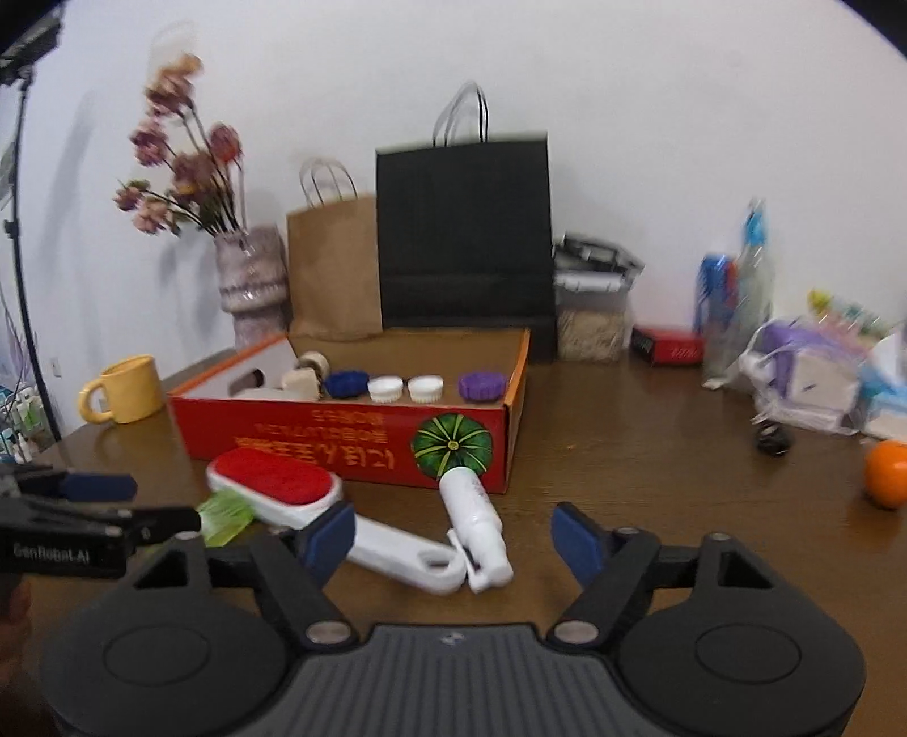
width across the white bottle @ (474, 518) (inches)	1.3
the yellow mug distance from lens (inches)	18.4
